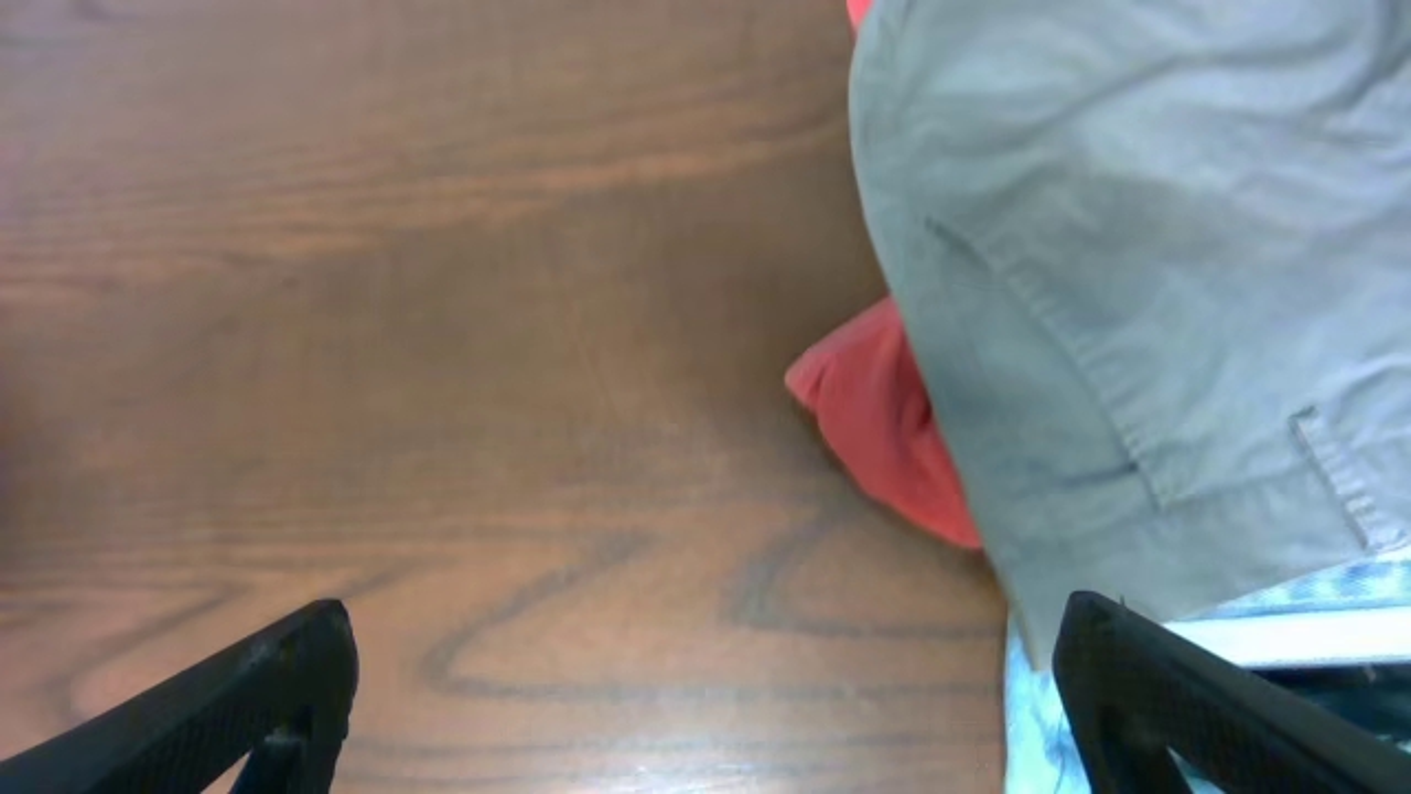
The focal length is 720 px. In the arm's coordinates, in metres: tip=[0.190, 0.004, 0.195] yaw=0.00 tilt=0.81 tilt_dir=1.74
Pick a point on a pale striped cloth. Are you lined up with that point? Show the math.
Pale striped cloth: pixel (1037, 706)
Spot straight below the gripper: (792, 662)
Error right in the picture: about 0.087 m
Error up in the picture: about -0.015 m
Picture right, in the arm's axes = (cos(yaw), sin(yaw)) = (cos(0.00), sin(0.00)) = (1.000, 0.000)
Picture up, in the arm's axes = (-sin(yaw), cos(yaw)) = (0.000, 1.000)
Move = error right * picture right + error up * picture up = 0.087 * (1.000, 0.000) + (-0.015) * (0.000, 1.000) = (0.087, -0.015) m
Goal = tip + move = (0.190, 0.004) + (0.087, -0.015) = (0.277, -0.011) m
Length of the move = sqrt(0.087^2 + (-0.015)^2) = 0.088 m
Lined up (within 0.02 m)? 0.088 >= 0.02, so no
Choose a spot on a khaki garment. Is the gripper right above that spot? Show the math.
Khaki garment: pixel (1147, 265)
Spot straight below the gripper: (792, 662)
Error right in the picture: about 0.144 m
Error up in the picture: about 0.142 m
Picture right, in the arm's axes = (cos(yaw), sin(yaw)) = (cos(0.00), sin(0.00)) = (1.000, 0.000)
Picture up, in the arm's axes = (-sin(yaw), cos(yaw)) = (0.000, 1.000)
Move = error right * picture right + error up * picture up = 0.144 * (1.000, 0.000) + 0.142 * (0.000, 1.000) = (0.144, 0.142) m
Goal = tip + move = (0.190, 0.004) + (0.144, 0.142) = (0.334, 0.146) m
Length of the move = sqrt(0.144^2 + 0.142^2) = 0.202 m
Lined up (within 0.02 m)? 0.202 >= 0.02, so no
